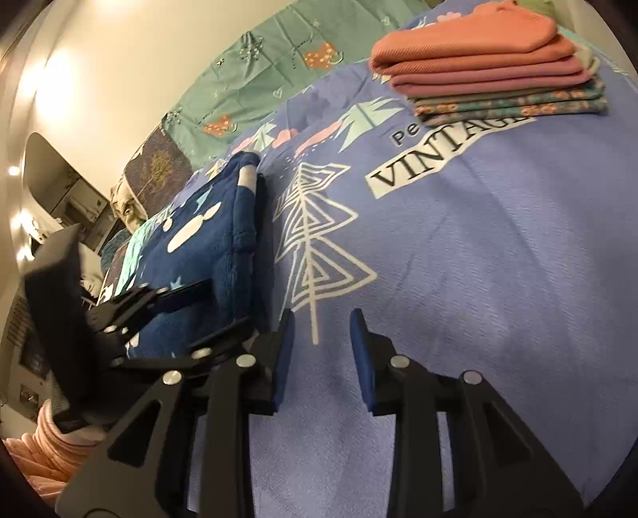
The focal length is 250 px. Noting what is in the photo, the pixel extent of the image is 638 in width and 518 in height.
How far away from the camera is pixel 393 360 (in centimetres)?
7.9

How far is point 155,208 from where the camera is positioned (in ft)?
4.242

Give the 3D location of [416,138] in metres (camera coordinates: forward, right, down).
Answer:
(0.186, 0.084, -0.100)

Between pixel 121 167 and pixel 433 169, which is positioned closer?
pixel 433 169

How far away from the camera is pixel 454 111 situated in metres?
0.154

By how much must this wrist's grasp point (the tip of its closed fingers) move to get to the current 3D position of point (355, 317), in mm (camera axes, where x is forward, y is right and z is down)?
(-14, 16, -5)

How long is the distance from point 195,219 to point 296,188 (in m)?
0.145

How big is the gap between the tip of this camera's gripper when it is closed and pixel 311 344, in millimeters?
37

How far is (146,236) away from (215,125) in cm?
62.9

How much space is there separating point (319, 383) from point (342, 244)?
10.4 centimetres

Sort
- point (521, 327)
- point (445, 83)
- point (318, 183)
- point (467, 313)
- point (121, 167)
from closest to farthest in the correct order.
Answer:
point (521, 327) < point (467, 313) < point (445, 83) < point (318, 183) < point (121, 167)

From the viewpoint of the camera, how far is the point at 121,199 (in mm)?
1241

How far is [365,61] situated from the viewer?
58.6 centimetres

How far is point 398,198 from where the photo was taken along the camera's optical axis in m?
0.177

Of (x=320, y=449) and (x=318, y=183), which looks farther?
(x=318, y=183)

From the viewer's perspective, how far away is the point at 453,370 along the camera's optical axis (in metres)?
0.099

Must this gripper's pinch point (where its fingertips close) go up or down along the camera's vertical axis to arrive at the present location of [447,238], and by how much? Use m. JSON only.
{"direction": "up", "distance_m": 0.045}

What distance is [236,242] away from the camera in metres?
0.209

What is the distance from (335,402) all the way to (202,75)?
140.1 cm

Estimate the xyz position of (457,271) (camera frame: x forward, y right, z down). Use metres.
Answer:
(0.125, 0.079, 0.011)

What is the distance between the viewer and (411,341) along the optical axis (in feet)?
0.398

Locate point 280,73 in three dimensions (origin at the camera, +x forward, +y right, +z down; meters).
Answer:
(0.866, -0.172, -0.798)

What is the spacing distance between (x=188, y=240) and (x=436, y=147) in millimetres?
275

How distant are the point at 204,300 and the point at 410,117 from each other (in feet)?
0.834

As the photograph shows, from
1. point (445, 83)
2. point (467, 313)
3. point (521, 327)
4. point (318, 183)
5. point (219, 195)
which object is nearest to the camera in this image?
point (521, 327)

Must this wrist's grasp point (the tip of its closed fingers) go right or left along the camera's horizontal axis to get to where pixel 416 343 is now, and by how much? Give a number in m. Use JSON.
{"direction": "right", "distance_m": 0.051}

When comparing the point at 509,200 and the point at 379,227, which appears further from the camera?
the point at 379,227
